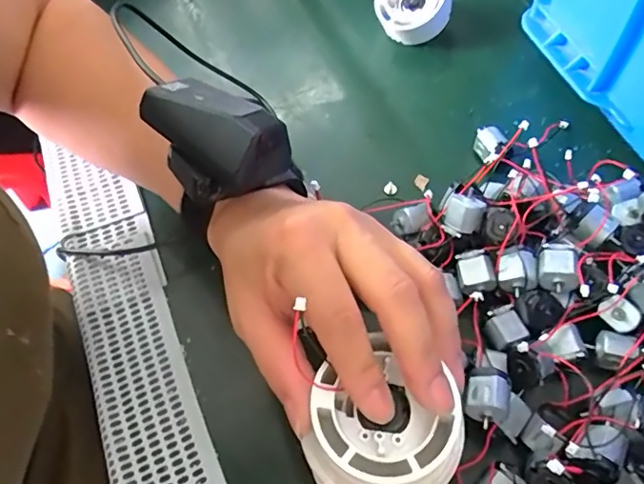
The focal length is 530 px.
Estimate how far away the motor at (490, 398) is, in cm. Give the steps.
Endpoints: (482, 367), (482, 421)
Actual size ≈ 2.6 cm
Size in pixels = 421 - 367 = 54 px
Depth = focal length * actual size / size in pixels = 530 * 2.6 / 54 = 25.5 cm
